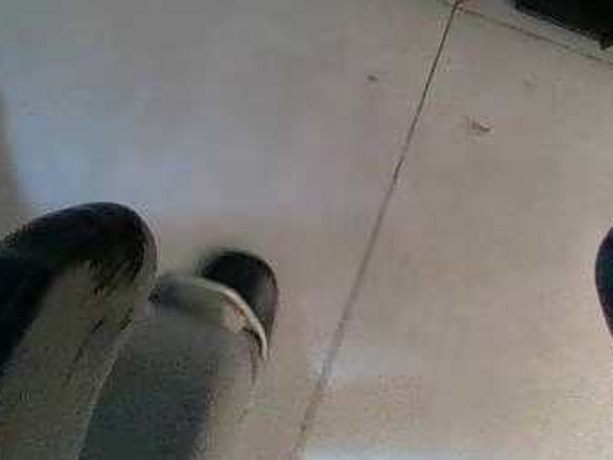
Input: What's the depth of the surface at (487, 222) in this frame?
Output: Looks like 24.7 in.
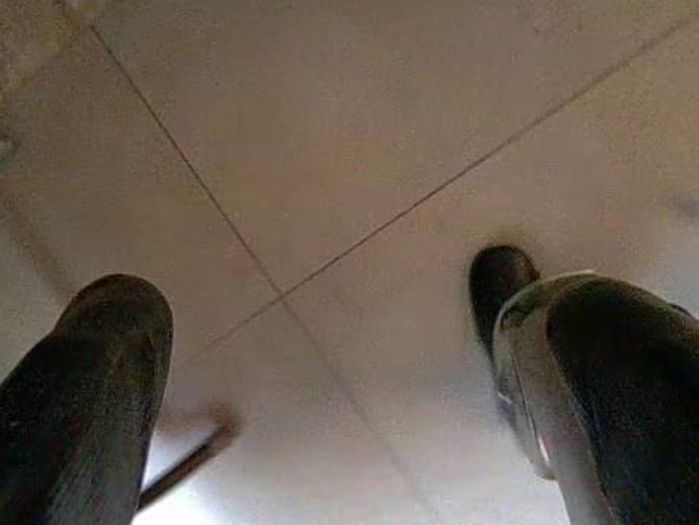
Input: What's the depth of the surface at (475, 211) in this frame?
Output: Looks like 24.6 in.
